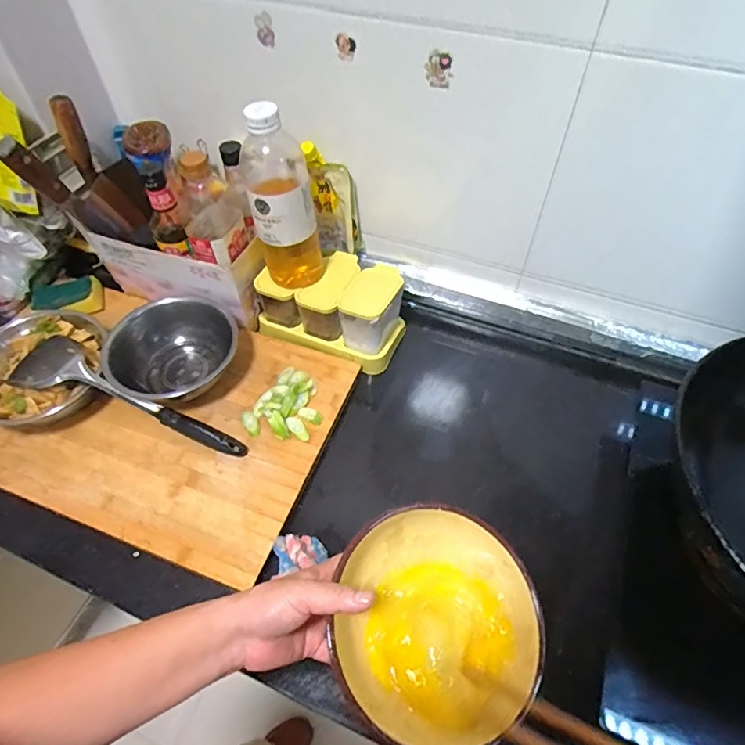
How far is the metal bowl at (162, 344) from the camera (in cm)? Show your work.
Opposite edges: (102, 348), (236, 348)
Actual span ~ 19.1 cm
Span in pixels = 236 - 102 = 134 px
Focal length ~ 490 px
Distance from the camera = focal length * actual span / span in pixels = 490 * 19.1 / 134 = 69.8 cm
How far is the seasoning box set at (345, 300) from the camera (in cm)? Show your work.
Opposite edges: (258, 320), (405, 321)
Actual span ~ 22.1 cm
Span in pixels = sqrt((405 - 258)**2 + (321 - 320)**2) = 147 px
Distance from the camera = focal length * actual span / span in pixels = 490 * 22.1 / 147 = 73.7 cm
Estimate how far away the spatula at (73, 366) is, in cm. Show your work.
Opposite edges: (9, 374), (247, 450)
Actual span ~ 32.6 cm
Span in pixels = sqrt((247 - 9)**2 + (450 - 374)**2) = 250 px
Distance from the camera = focal length * actual span / span in pixels = 490 * 32.6 / 250 = 63.9 cm
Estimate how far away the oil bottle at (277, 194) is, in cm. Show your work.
Opposite edges: (253, 102), (305, 288)
Actual span ~ 25.2 cm
Span in pixels = sqrt((305 - 253)**2 + (288 - 102)**2) = 193 px
Distance from the camera = focal length * actual span / span in pixels = 490 * 25.2 / 193 = 64.0 cm
